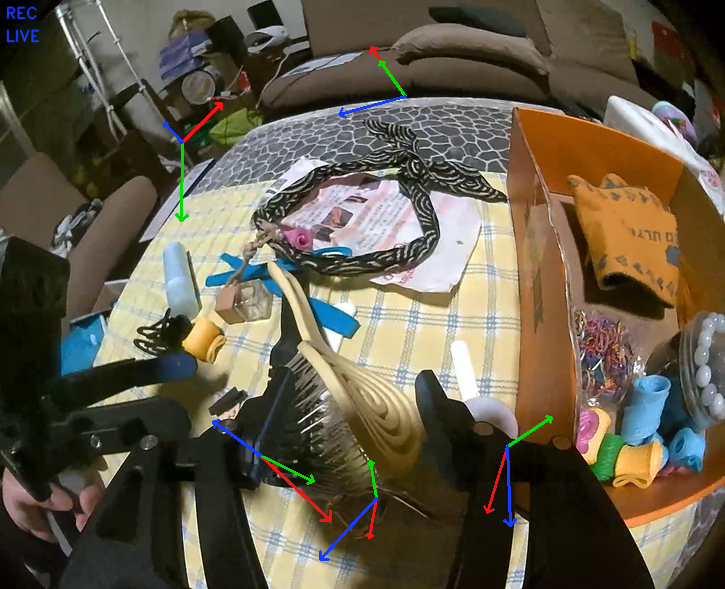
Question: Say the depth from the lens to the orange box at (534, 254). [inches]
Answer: approximately 5.9 inches

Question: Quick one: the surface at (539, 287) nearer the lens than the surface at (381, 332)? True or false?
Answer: true

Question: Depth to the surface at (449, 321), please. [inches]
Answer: approximately 7.8 inches

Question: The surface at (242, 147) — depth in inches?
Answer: approximately 19.2 inches

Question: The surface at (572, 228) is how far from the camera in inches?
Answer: approximately 8.0 inches

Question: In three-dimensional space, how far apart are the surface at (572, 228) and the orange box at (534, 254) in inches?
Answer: approximately 4.7 inches

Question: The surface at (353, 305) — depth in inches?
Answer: approximately 8.7 inches

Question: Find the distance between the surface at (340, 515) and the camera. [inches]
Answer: approximately 5.4 inches

